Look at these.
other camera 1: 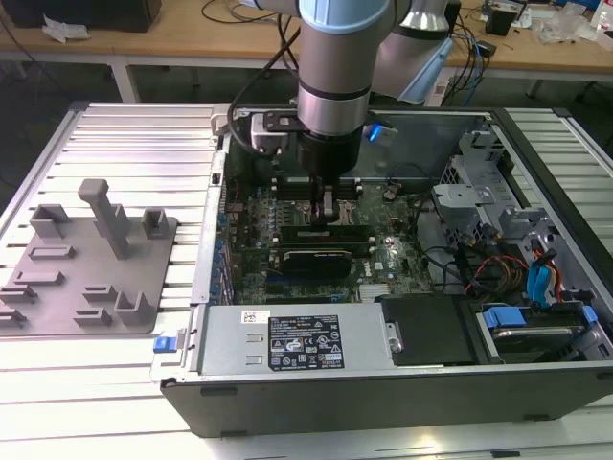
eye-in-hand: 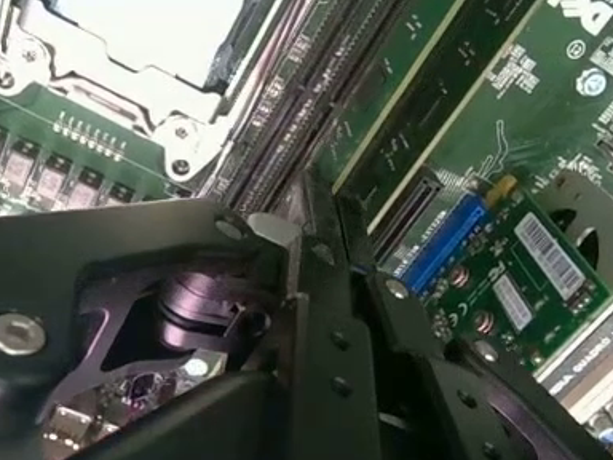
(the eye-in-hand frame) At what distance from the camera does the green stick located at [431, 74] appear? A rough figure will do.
18 cm

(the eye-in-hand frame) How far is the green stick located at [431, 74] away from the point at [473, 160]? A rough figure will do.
4 cm

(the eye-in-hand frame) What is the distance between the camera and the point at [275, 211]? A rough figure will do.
20 cm

